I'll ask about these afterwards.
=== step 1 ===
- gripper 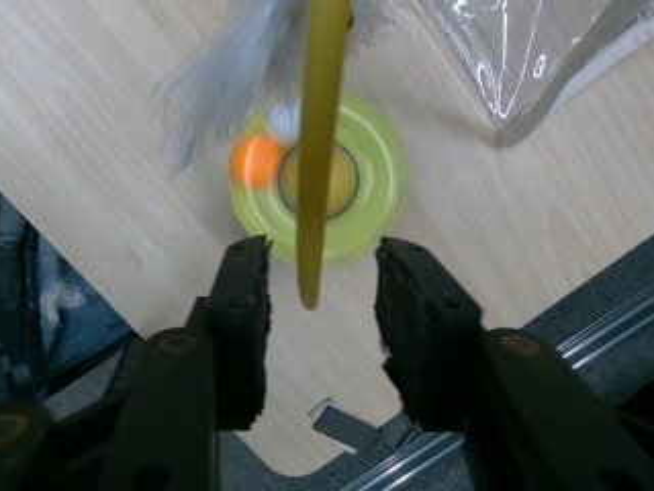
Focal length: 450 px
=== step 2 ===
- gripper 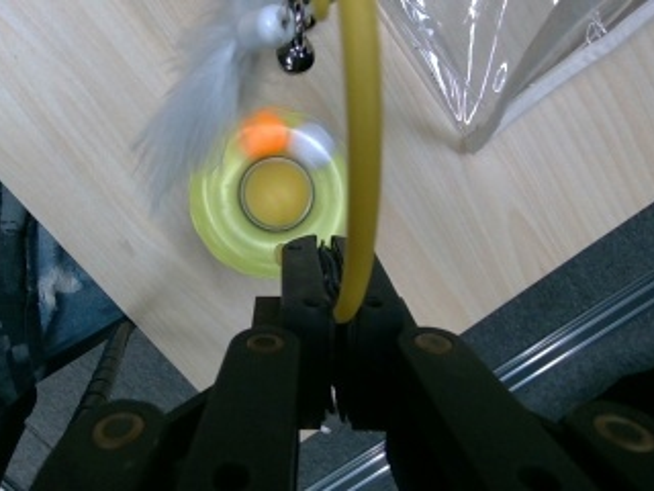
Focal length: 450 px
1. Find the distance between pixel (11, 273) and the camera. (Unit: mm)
272 millimeters
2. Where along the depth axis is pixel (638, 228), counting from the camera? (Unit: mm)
1093 millimeters
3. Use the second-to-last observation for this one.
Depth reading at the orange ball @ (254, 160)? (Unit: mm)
204 millimeters
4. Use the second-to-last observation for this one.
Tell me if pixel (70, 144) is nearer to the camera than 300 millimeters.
yes
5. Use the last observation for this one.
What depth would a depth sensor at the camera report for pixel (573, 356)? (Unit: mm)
1162 millimeters
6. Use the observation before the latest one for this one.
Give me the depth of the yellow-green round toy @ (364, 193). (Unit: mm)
219 millimeters
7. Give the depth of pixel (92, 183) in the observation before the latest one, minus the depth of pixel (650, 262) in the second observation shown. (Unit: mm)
-880 millimeters
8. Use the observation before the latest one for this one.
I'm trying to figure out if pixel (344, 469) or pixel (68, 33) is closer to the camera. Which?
pixel (68, 33)
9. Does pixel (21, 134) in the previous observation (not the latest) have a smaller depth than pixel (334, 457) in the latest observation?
yes
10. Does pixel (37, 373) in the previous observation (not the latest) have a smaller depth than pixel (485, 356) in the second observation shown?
yes
